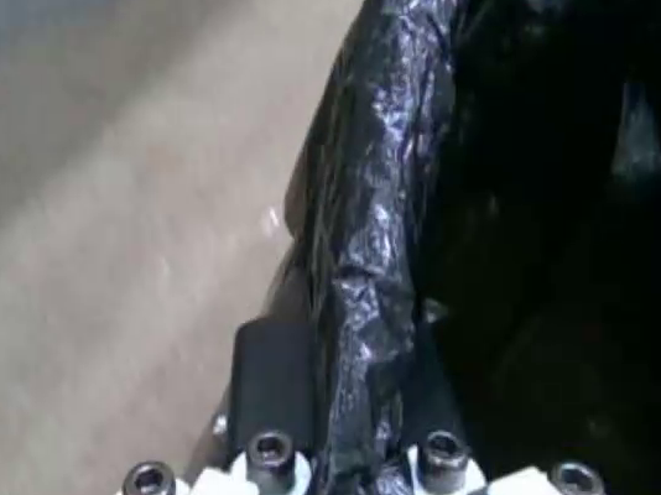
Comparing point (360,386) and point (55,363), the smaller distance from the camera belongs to point (360,386).
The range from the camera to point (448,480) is 9.4 cm.
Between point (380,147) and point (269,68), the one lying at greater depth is point (269,68).
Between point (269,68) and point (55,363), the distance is 28.1 cm.
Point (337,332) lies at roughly 10.0 cm from the camera.
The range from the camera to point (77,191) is 43.2 cm.
